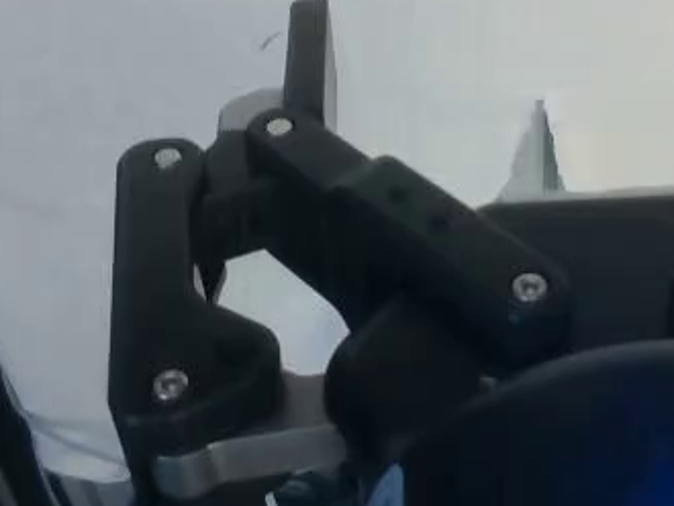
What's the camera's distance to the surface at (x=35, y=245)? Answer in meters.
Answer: 0.792 m
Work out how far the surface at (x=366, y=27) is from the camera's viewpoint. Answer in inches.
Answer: 25.9 in
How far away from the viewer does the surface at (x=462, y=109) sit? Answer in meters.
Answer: 0.699 m
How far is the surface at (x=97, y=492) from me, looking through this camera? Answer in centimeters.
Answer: 101.8 cm
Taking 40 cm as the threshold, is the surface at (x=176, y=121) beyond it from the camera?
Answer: yes
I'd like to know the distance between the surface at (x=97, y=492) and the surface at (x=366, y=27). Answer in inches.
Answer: 20.4 in
